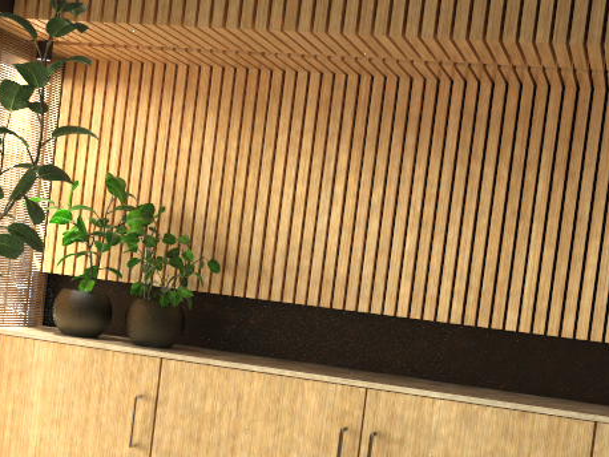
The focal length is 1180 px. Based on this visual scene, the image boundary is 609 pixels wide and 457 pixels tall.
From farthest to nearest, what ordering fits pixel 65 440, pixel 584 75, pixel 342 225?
pixel 342 225 → pixel 65 440 → pixel 584 75

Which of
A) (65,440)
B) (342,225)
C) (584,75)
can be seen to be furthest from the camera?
(342,225)

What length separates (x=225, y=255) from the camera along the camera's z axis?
7473 mm

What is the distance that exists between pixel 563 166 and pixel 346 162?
50.1 inches

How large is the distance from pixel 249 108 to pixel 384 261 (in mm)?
1297

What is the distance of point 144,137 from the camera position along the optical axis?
7650mm

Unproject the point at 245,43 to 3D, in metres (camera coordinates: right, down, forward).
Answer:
(-0.34, -1.04, 6.72)

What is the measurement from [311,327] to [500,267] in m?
1.26

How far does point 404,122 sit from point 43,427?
9.38ft

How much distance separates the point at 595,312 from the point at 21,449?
11.5ft

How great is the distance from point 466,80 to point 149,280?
7.65 feet

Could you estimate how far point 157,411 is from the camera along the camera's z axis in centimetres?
684

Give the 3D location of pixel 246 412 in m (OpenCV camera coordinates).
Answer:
(-0.33, 1.05, 6.69)

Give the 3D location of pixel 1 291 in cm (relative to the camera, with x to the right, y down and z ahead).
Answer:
(-190, 39, 731)

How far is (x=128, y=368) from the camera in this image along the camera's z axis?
22.7ft

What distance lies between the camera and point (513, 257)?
23.5ft

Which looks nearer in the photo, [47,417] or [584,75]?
[584,75]

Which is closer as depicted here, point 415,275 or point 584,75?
point 584,75

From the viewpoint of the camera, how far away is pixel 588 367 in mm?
7005

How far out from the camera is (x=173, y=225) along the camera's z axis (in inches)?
297

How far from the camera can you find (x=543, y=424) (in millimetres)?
6260

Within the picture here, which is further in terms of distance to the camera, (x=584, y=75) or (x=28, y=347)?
(x=28, y=347)

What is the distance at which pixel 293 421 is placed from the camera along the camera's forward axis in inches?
261
